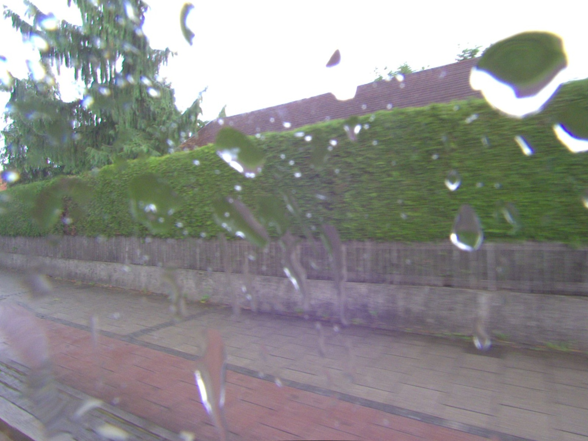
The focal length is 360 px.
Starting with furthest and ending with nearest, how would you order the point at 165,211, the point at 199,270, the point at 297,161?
1. the point at 165,211
2. the point at 199,270
3. the point at 297,161

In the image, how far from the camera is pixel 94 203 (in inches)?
340

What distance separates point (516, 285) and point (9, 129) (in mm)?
21343

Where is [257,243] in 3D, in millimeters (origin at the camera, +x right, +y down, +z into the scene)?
(-563, 349, 5697)

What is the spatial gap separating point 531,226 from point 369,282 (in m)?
1.93

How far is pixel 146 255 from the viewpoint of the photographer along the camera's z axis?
747 centimetres

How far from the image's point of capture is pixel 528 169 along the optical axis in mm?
3598

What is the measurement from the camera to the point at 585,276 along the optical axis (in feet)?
11.1

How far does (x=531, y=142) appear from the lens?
3603 mm

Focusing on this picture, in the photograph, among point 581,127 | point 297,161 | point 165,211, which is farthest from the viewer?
point 165,211

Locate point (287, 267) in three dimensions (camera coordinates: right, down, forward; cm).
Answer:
(-9, 69, 543)

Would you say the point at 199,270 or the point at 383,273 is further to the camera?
the point at 199,270

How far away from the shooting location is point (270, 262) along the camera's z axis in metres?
5.55

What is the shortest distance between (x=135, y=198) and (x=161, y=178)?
0.84m

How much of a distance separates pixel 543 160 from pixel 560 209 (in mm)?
506

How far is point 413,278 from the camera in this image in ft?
14.1

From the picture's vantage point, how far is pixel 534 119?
3.61 m

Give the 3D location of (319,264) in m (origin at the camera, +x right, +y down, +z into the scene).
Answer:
(0.37, 0.59, 5.03)

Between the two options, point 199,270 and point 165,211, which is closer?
point 199,270

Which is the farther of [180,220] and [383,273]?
[180,220]

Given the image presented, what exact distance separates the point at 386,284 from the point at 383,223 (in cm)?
76

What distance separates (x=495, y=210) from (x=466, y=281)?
0.83 m

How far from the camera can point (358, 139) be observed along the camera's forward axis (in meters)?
4.68
